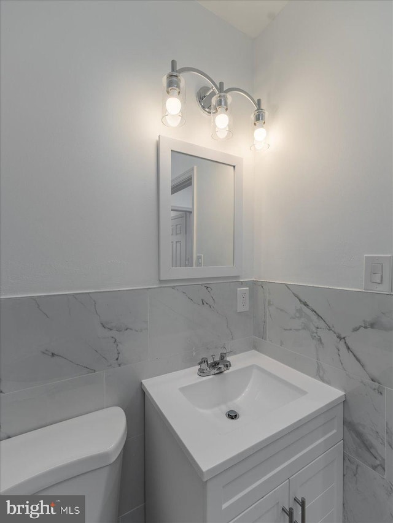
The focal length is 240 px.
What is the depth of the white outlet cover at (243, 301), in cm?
129.2
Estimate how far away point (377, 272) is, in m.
0.837
